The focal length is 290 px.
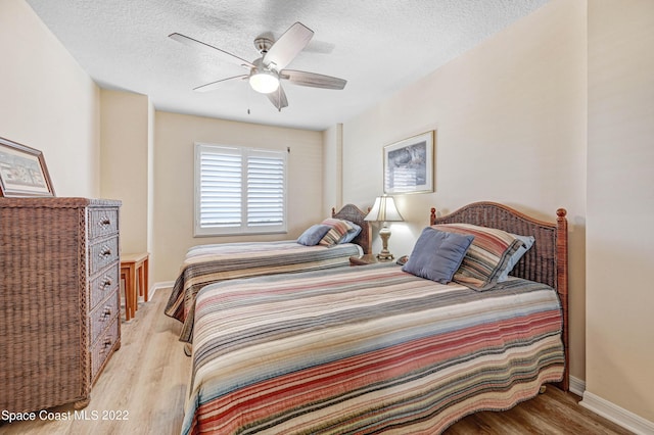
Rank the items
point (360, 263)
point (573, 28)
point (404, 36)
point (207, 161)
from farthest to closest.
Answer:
point (207, 161)
point (360, 263)
point (404, 36)
point (573, 28)

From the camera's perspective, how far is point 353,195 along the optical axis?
169 inches

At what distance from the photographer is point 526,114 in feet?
6.89

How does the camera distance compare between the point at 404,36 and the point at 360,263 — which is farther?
the point at 360,263

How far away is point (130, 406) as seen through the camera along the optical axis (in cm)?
168

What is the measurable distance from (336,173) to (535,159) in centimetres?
287

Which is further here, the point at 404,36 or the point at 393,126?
the point at 393,126

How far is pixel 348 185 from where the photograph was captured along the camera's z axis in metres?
4.40

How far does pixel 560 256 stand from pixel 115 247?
3178mm

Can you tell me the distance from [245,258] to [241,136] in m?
2.48

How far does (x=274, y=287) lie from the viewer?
1.77 m

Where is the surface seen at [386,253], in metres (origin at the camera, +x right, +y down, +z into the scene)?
(0.67, 0.41, 3.22)

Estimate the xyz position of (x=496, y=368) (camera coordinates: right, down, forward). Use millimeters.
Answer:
(867, 773, 1474)

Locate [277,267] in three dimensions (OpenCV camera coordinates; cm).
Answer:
(-52, 52, 300)

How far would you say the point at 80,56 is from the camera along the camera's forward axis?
2.65 metres

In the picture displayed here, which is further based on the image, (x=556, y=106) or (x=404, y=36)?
(x=404, y=36)

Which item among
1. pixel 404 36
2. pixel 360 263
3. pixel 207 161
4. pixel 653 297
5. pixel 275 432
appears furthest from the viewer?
pixel 207 161

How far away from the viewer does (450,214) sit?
8.65 ft

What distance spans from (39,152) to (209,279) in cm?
160

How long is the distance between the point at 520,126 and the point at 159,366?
10.6 ft

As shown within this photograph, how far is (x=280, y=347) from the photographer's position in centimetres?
106

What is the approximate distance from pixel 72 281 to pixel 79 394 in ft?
2.17

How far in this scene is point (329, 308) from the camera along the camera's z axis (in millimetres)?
1401
